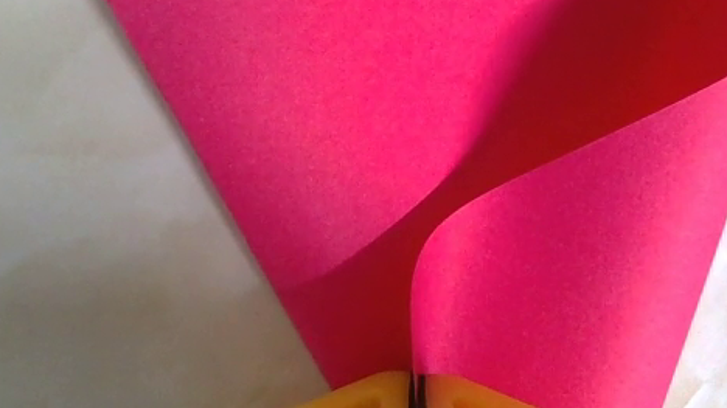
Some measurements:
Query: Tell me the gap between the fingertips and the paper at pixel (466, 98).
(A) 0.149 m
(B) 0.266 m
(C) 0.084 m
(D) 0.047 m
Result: (D)
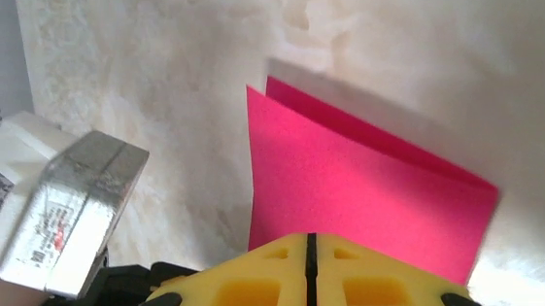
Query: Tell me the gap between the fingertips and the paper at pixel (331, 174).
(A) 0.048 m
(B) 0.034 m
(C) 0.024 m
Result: (A)
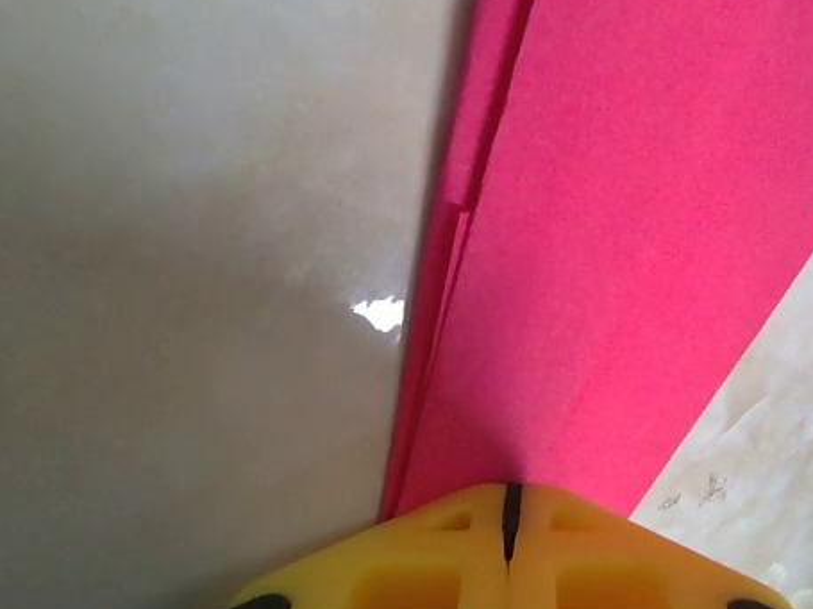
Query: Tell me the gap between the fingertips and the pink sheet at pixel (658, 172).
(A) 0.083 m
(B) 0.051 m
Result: (B)
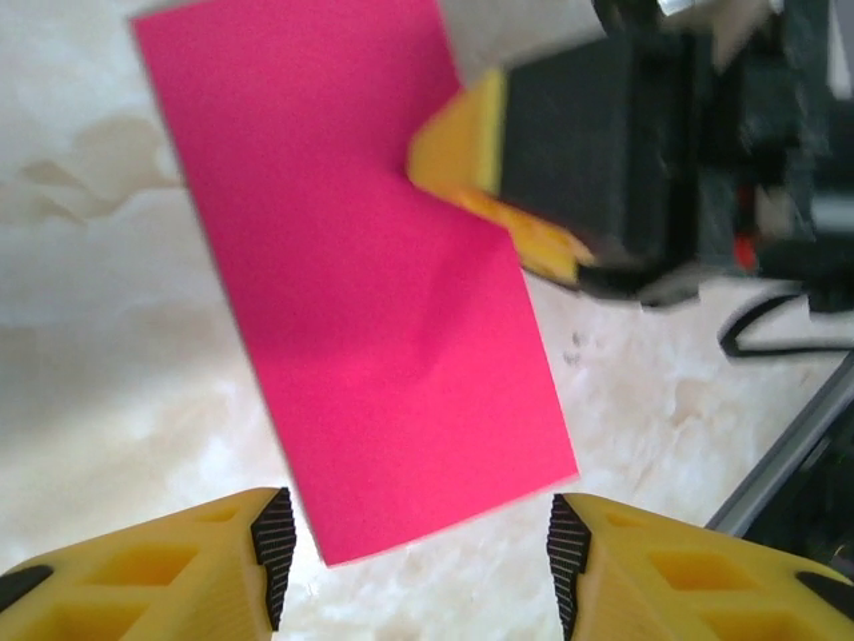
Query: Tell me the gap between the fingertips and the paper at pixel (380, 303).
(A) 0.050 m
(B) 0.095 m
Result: (B)
